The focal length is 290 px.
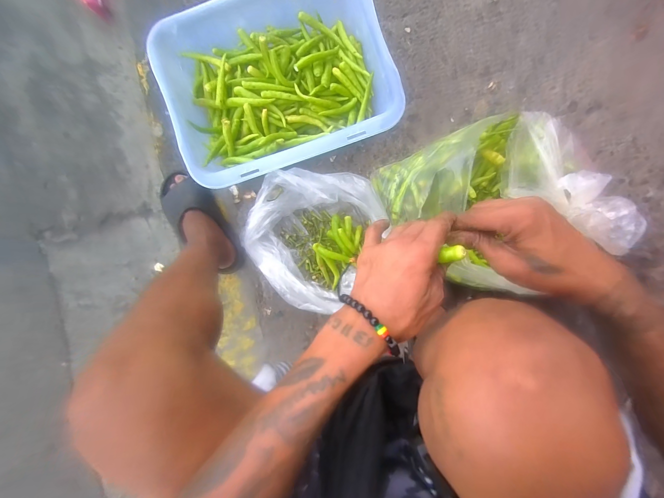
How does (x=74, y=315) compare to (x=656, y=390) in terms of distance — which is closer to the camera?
(x=656, y=390)

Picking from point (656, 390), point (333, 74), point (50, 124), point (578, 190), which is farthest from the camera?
point (50, 124)

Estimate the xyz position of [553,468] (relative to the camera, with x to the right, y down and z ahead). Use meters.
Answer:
(0.100, 0.098, 0.128)

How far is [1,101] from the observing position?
790mm

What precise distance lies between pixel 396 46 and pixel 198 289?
2.067 ft

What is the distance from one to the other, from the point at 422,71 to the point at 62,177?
1031 millimetres

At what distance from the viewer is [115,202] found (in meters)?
0.882

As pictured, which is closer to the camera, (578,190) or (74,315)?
(578,190)

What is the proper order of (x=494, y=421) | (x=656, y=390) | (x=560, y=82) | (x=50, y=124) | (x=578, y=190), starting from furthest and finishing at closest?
(x=50, y=124) → (x=560, y=82) → (x=578, y=190) → (x=656, y=390) → (x=494, y=421)

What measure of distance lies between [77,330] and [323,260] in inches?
31.77

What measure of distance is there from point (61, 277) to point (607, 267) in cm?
124.9

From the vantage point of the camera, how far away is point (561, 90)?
62.7 cm

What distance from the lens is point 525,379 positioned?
139mm

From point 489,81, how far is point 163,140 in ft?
2.405

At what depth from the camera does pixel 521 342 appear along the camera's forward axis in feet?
0.490

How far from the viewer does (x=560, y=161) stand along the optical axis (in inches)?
19.84

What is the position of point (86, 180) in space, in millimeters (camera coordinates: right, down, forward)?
(-734, -204, 856)

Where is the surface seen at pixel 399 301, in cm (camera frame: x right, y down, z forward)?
(5.5, 4.3, 23.5)

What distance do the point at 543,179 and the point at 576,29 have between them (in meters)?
0.408

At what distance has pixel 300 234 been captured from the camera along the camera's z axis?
24.87 inches

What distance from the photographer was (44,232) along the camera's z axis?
877 millimetres

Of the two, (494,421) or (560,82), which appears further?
(560,82)

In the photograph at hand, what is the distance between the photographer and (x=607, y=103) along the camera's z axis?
623mm
